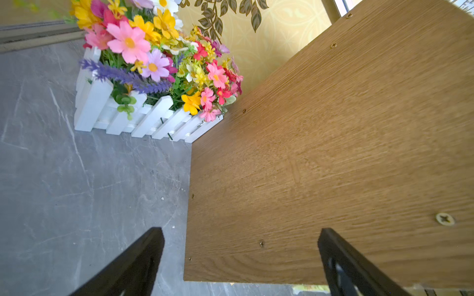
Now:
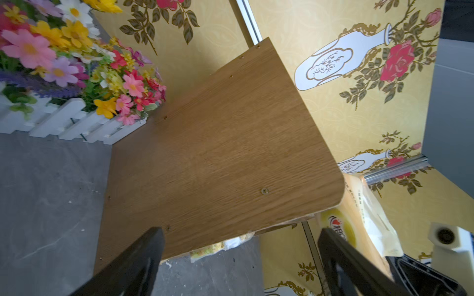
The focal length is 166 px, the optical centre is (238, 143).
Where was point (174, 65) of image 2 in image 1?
[241, 57]
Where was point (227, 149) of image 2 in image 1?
[343, 146]
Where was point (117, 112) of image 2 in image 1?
[201, 108]
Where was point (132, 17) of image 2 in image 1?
[202, 16]
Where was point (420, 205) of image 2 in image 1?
out of view
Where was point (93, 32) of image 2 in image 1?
[177, 24]
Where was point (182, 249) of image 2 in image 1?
[285, 277]
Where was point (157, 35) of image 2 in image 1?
[225, 29]
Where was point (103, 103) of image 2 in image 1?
[189, 99]
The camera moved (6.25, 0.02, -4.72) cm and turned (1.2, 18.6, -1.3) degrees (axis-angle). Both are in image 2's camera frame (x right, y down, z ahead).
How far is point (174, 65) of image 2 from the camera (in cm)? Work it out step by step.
In image 1: (241, 57)
Lens distortion: small, but non-square pixels can throw off triangulation
Estimated depth ≈ 58.7 cm
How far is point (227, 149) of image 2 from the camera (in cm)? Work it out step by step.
In image 1: (343, 146)
Lens distortion: small
Without the rotation = (343, 146) rotated by (-1.2, -18.6, 1.3) degrees = (278, 150)
Disparity in x = 278 - 227 = 51 px
Pixels from centre = 278 - 238 = 40 px
Depth = (focal length * move right - pixels from centre * move ahead) / disparity = (166 * 6.25 - 40 * (-4.72)) / 51 = (1037.5 - (-188.8)) / 51 = 1226.3 / 51 = 24.0 cm
